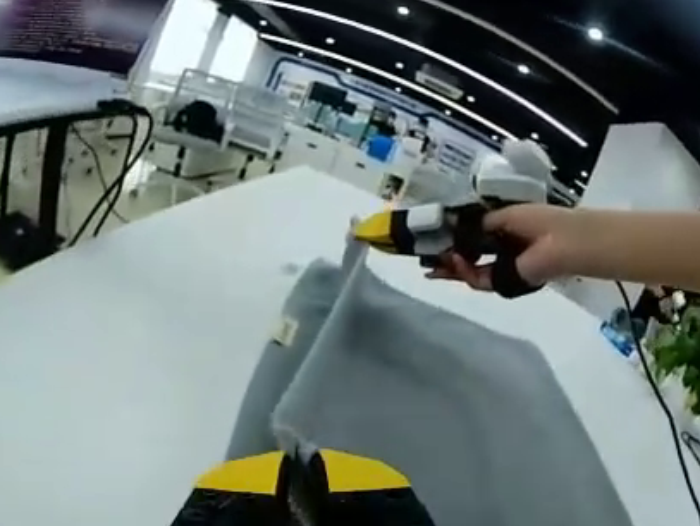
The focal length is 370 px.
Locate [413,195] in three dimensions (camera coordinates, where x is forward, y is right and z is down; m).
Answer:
(3.003, 0.537, -0.571)

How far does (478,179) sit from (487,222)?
0.133ft

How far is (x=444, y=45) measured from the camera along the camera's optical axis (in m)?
4.52

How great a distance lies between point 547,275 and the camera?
0.26 meters

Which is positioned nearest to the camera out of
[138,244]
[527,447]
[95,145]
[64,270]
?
[64,270]

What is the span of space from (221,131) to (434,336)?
2.57m

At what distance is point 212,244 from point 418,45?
5.63 meters

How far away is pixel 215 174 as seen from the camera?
11.762 ft

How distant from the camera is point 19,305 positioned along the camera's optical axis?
0.17 meters

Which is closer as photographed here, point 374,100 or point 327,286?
point 327,286

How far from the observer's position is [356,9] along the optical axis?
441.0 centimetres

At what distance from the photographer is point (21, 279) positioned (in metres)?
0.18

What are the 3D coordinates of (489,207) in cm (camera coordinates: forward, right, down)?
(30.9, 12.5, -5.1)

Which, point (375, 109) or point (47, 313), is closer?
point (47, 313)

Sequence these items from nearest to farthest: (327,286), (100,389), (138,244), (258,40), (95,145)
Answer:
(100,389), (138,244), (327,286), (95,145), (258,40)

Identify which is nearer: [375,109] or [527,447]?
[527,447]

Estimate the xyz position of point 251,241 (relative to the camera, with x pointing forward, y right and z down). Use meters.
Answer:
(0.421, -0.116, -0.026)

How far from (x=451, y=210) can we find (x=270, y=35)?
689.6 centimetres

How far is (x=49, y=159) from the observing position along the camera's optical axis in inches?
15.86

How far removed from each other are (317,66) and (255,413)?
6742 mm

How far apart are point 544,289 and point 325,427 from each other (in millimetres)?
1120

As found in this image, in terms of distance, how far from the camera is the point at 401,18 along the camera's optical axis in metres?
4.26

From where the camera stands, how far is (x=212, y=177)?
353.4 cm
